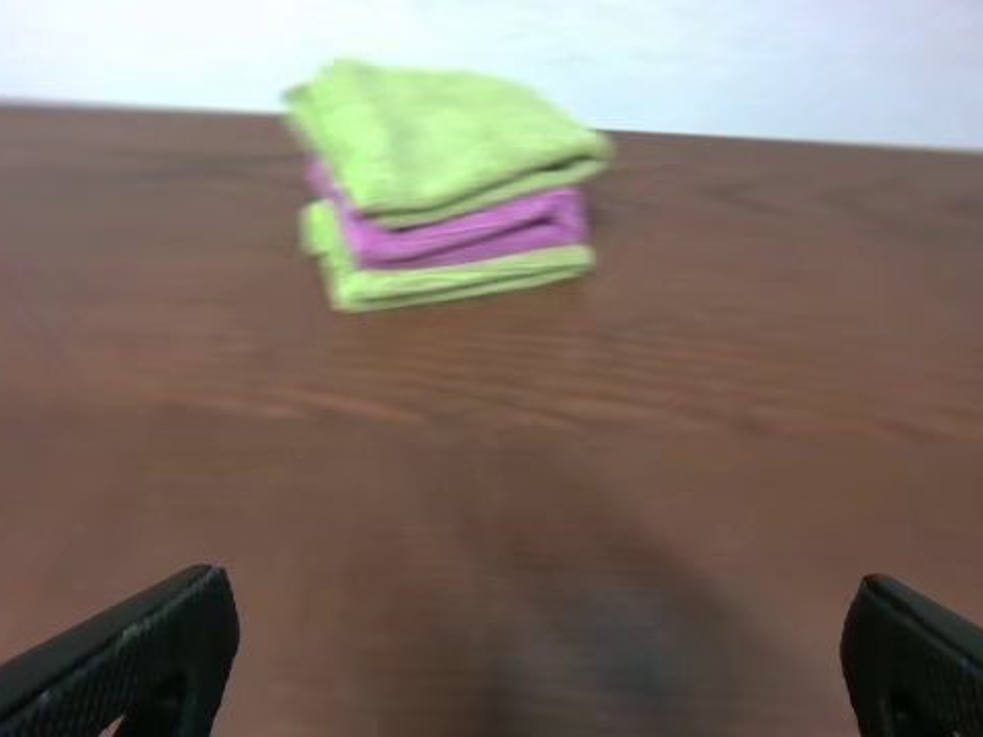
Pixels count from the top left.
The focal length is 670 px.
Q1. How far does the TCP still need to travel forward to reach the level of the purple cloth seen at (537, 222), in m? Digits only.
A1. 0.336

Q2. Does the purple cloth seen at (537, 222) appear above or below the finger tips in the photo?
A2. above

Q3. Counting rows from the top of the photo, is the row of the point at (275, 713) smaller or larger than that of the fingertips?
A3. larger

